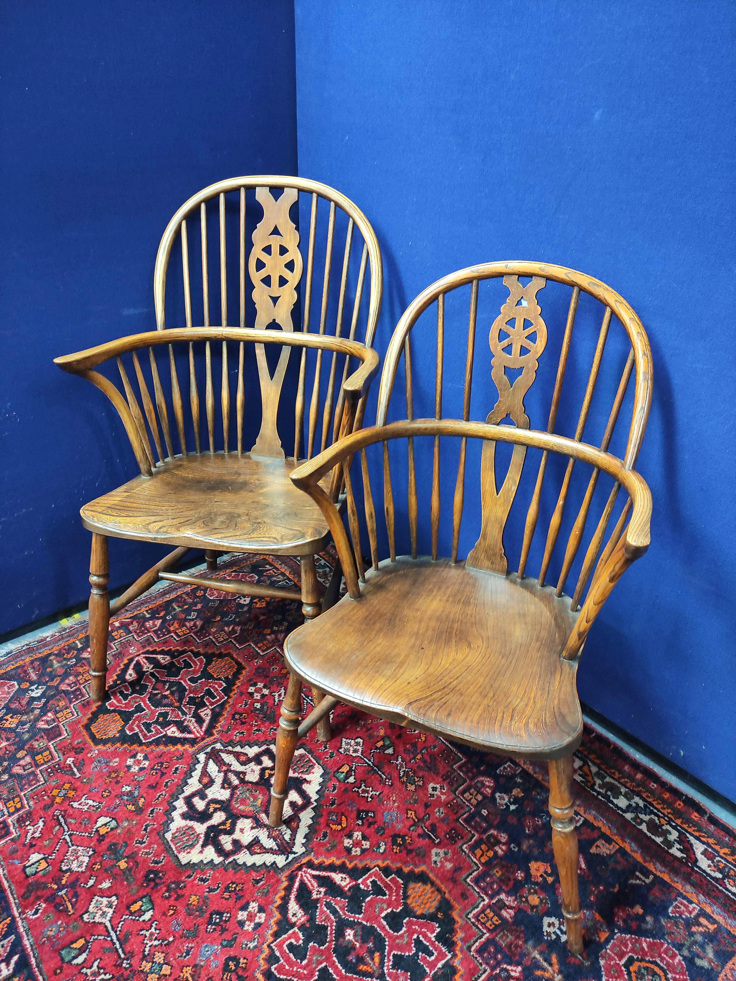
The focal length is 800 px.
Range to the wooden chair seat at <450, 657>, in feet?
4.2ft
From where the camera stands, is pixel <77, 759> or pixel <160, 182> closer?
pixel <77, 759>
Please tell me the depth of the hoop back of chair at <512, 391> as seen from the camera. Give it in feet.
4.8ft
At what distance from the camera does pixel <502, 154> appear, in feet?
5.0ft
I'm wondering how far the hoop back of chair at <512, 391> is from pixel <160, 182>. Give it in feet.
3.2ft
